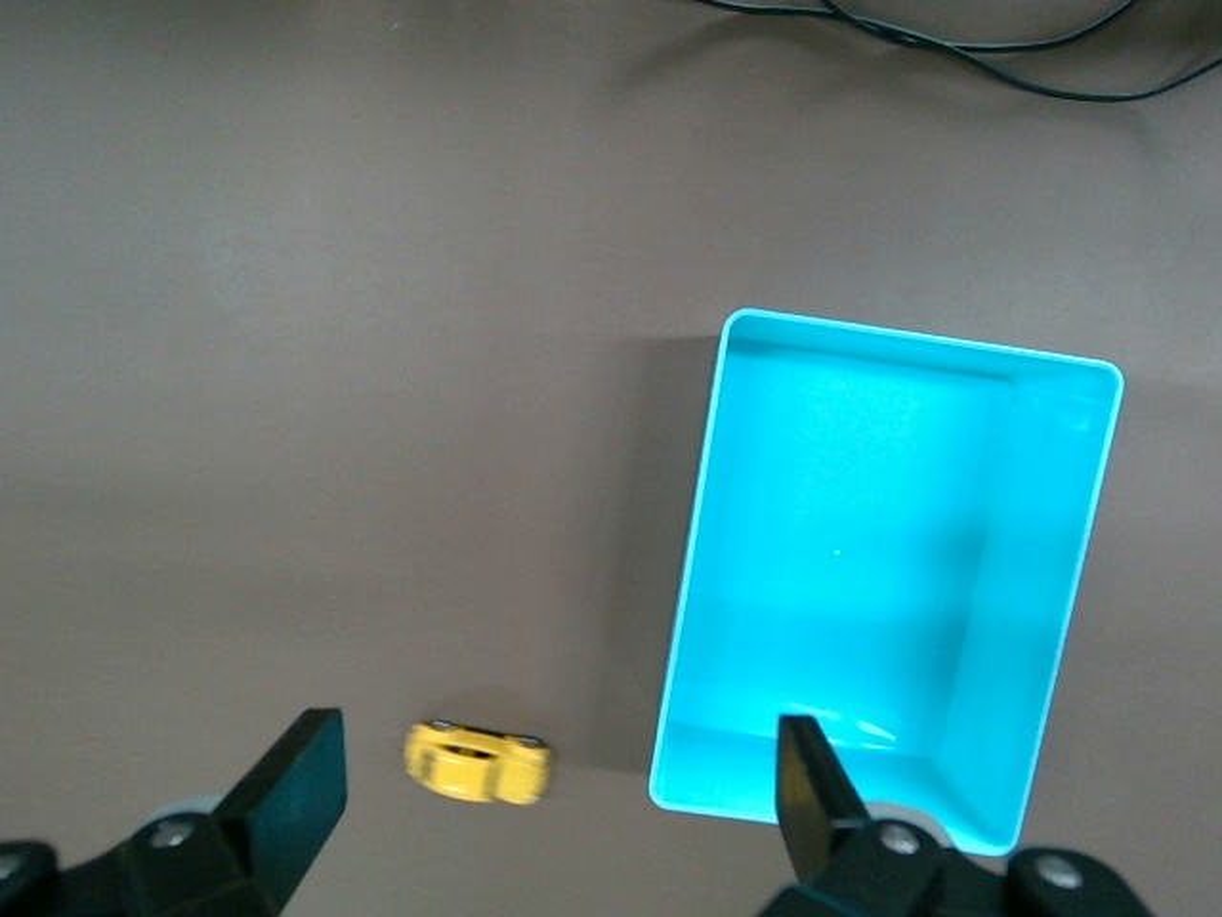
1. the yellow beetle car at pixel [464, 763] broader than 0.08 meters
(yes/no)
no
2. The yellow beetle car at pixel [464, 763]: how long? I need it in meters. Roughly is fine. Digits only.
0.11
